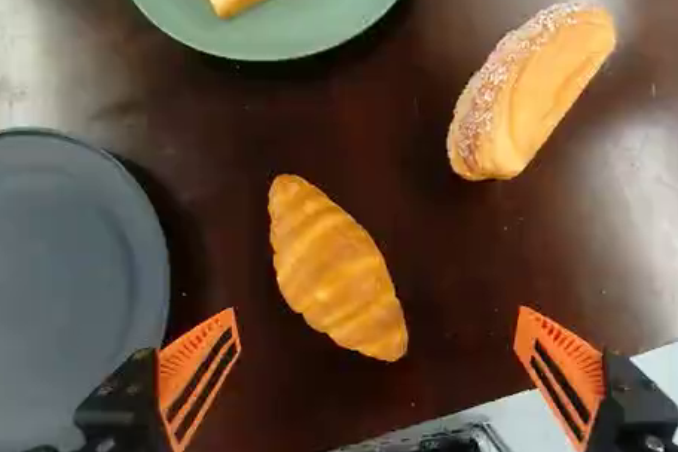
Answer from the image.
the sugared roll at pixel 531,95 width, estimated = 6 cm.
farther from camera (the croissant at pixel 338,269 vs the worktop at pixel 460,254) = The worktop.
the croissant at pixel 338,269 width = 7 cm.
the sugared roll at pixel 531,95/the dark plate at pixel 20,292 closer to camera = The sugared roll.
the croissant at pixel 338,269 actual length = 13 cm.
